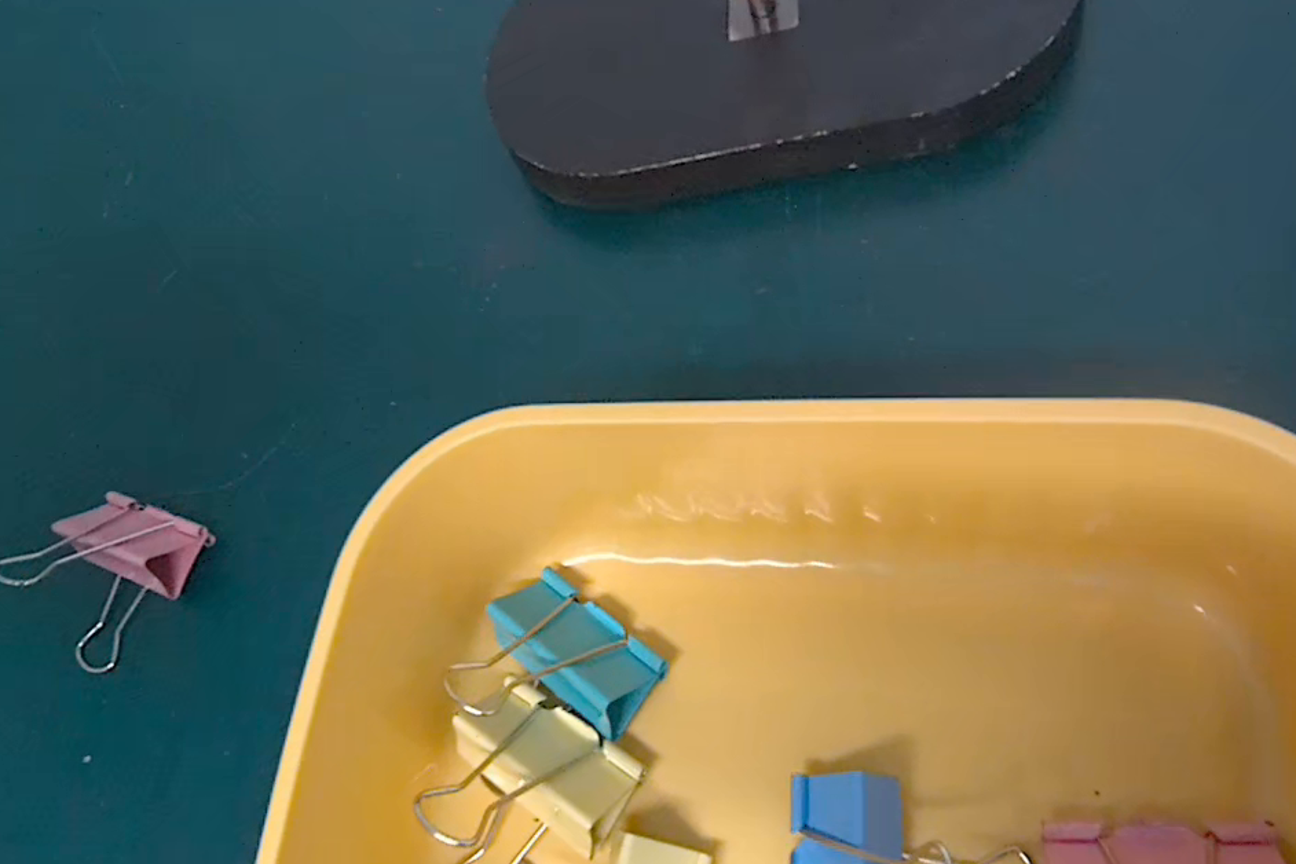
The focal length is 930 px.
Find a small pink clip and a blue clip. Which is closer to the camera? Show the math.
Small pink clip: at (131, 537), depth ≈ 34.9 cm
Blue clip: at (563, 640), depth ≈ 28.1 cm
Compare the depths: 28.1 < 34.9
Closer: blue clip
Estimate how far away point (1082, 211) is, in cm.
30.7
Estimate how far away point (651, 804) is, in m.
0.270
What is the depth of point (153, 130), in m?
0.456
